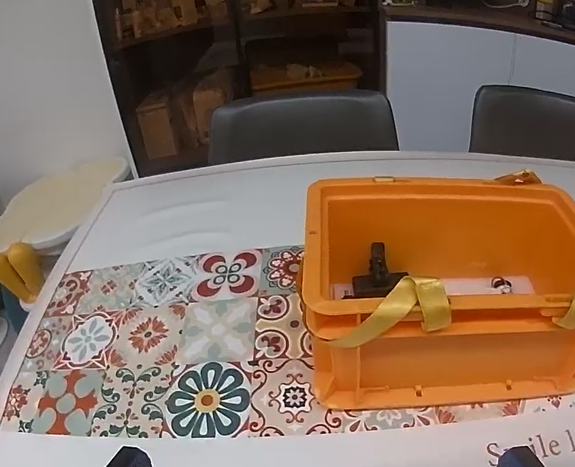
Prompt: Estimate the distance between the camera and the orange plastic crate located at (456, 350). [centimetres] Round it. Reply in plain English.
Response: The camera's distance to the orange plastic crate located at (456, 350) comes out to 33 centimeters.

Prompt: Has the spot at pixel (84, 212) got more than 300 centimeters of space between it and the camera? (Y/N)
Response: N.

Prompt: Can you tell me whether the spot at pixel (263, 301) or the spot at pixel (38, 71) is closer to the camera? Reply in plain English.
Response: Of the spot at pixel (263, 301) and the spot at pixel (38, 71), the camera is closer to the spot at pixel (263, 301).

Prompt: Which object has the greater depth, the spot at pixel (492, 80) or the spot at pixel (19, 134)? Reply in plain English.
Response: Comparing the spot at pixel (19, 134) and the spot at pixel (492, 80), the more distant object is the spot at pixel (19, 134).

